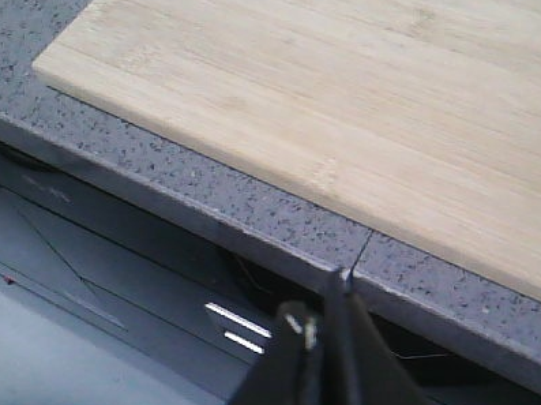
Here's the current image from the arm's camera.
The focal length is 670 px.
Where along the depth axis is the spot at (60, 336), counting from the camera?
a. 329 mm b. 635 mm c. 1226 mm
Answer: c
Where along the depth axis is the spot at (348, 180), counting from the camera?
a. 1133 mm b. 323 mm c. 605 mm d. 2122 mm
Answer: b
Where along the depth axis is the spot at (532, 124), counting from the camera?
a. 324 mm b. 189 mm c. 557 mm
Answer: a
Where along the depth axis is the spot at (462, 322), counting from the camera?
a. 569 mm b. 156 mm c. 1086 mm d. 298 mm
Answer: d
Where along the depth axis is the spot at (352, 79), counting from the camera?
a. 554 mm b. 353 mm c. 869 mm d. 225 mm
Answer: b
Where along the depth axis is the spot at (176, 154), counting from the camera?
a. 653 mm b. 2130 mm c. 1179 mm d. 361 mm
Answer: d
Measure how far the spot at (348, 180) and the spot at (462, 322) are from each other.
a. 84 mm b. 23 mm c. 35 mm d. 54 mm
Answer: a
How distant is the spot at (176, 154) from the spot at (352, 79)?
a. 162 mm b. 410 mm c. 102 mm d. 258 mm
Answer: c
